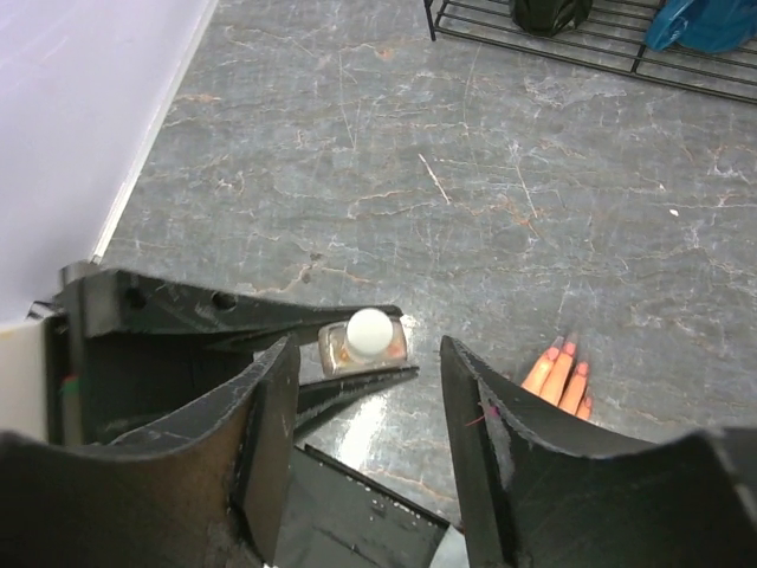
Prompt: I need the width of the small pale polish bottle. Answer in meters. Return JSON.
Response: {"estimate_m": 0.035}

